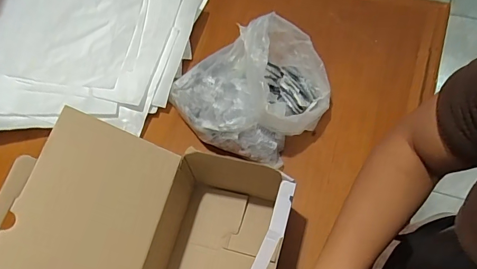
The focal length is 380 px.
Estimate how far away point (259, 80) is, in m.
0.502
